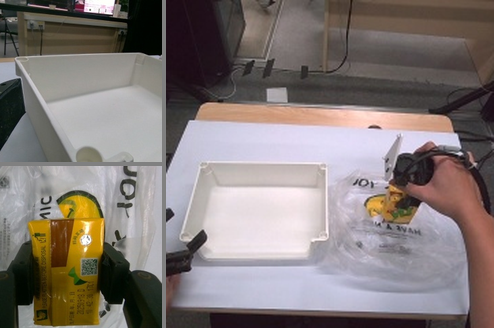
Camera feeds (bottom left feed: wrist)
| camera range to the yellow carton located at x=67, y=271 | 0.08 meters. |
| more distant: the spot at x=89, y=284 or the spot at x=152, y=233 | The spot at x=152, y=233. |
| camera-nearest of the spot at x=113, y=312 and the spot at x=160, y=227 | The spot at x=113, y=312. |
| estimated depth of the spot at x=4, y=204 | 0.18 meters. |
| the spot at x=61, y=285 depth (from camera) | 0.09 meters. |
